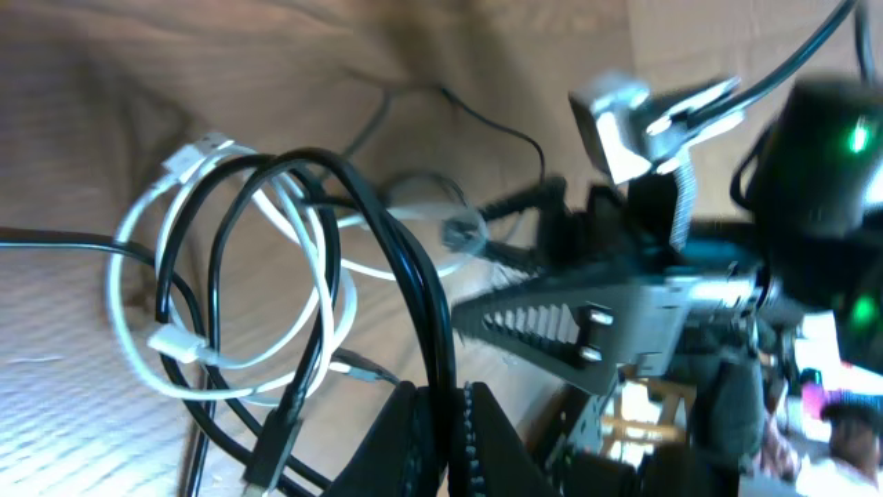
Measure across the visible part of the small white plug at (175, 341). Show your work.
Real span ≈ 1.9 cm
Endpoints: (154, 332), (199, 353)
Span in the image = √((199 - 154)² + (353 - 332)²) = 50 px
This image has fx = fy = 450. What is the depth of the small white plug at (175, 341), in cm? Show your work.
Distance = focal length · real span / span in the image = 450 · 1.9 / 50 = 17.1 cm
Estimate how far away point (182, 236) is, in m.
0.18
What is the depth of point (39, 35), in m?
0.16
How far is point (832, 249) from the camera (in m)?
0.21
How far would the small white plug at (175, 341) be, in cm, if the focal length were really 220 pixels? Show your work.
Distance = focal length · real span / span in the image = 220 · 1.9 / 50 = 8.4 cm
